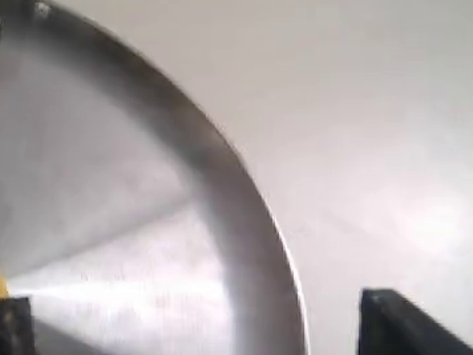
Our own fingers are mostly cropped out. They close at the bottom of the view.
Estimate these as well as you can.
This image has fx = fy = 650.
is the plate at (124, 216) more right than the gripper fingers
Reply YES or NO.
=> NO
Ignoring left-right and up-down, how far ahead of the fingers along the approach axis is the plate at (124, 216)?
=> 12.9 cm.
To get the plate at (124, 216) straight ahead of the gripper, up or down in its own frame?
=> Down.
